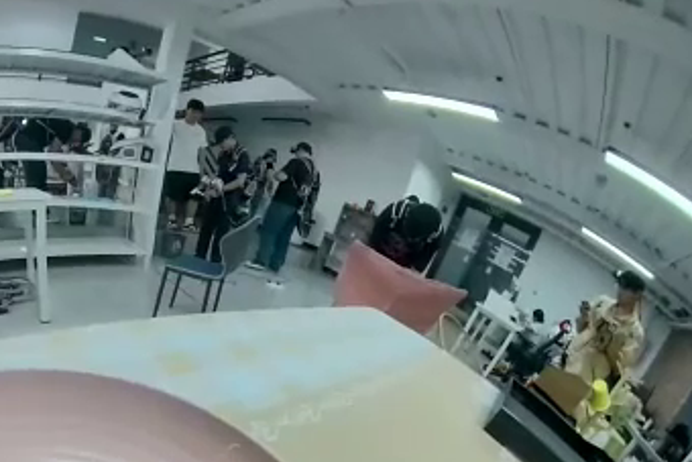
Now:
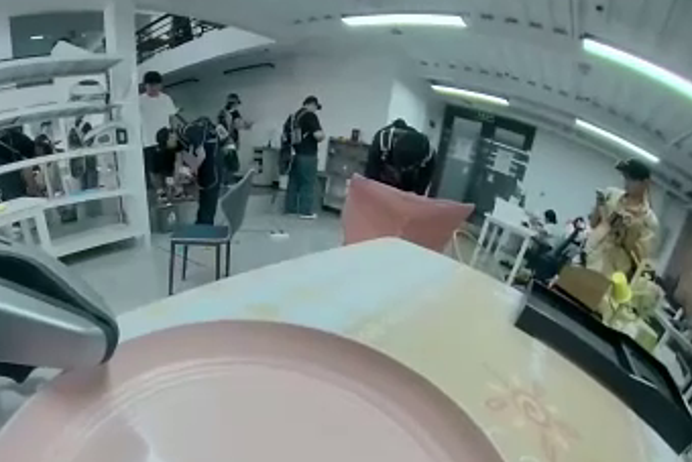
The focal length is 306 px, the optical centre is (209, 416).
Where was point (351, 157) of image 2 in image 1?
[360, 226]
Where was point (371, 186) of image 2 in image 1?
[370, 256]
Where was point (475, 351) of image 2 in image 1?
[427, 458]
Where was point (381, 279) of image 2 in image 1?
[341, 352]
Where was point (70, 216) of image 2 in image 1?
[79, 219]
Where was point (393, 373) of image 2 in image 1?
out of view
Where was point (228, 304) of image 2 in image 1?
[144, 348]
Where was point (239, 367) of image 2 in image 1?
[93, 437]
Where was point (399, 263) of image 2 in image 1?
[370, 337]
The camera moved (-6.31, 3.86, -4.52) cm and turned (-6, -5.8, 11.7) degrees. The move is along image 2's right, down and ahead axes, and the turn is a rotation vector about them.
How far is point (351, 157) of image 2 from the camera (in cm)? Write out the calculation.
In image 1: (360, 226)
Lens distortion: too large to triangulate
Depth ≈ 369.3 cm
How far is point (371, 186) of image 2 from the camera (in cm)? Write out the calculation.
In image 1: (370, 256)
Lens distortion: too large to triangulate
Depth ≈ 119.0 cm
